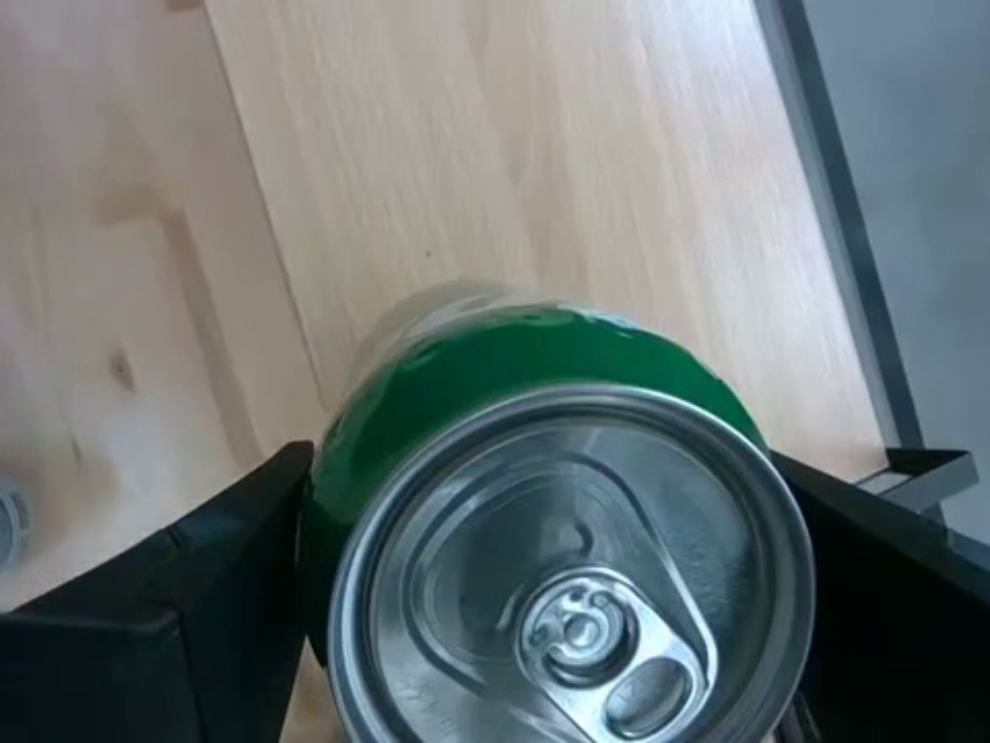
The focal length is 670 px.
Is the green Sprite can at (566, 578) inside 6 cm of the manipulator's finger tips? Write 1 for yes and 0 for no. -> 1
